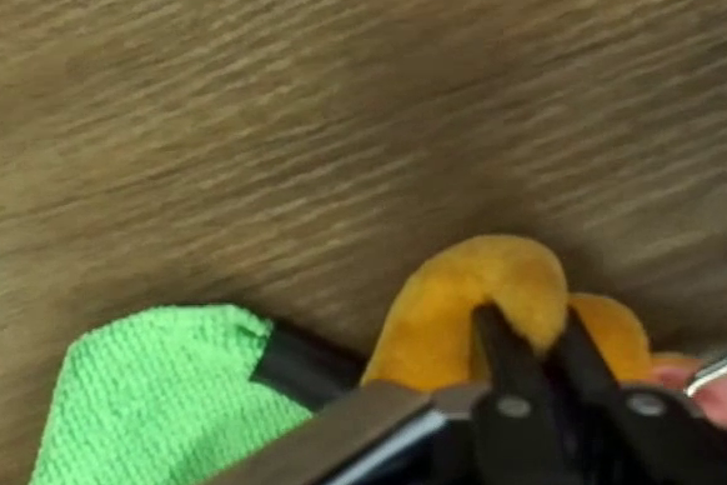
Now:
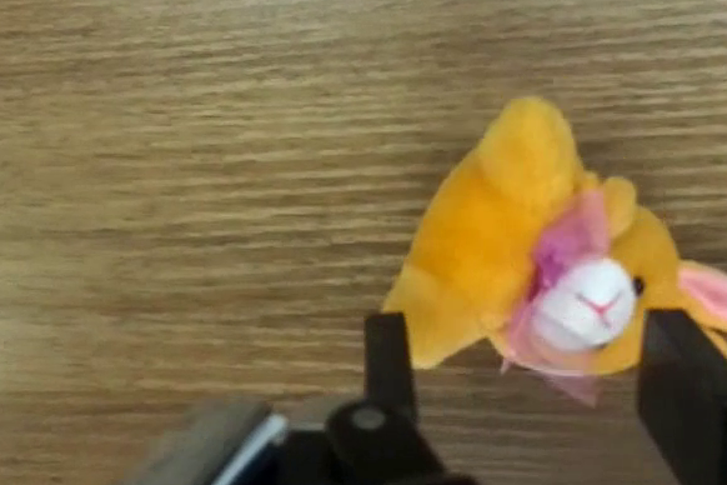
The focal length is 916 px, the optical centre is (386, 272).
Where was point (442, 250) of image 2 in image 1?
moved
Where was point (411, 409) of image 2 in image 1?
on the gripper
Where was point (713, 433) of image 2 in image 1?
on the gripper
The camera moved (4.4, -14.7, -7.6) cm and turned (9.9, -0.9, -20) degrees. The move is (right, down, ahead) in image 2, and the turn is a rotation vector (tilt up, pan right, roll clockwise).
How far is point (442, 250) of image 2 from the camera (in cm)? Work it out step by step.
Same point in image 1: it moved, so can't triangulate
Depth by eye ≈ 18.4 cm
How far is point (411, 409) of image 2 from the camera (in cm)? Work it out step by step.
Same point in image 1: it moves with the camera, so can't triangulate
Depth by eye ≈ 13.1 cm
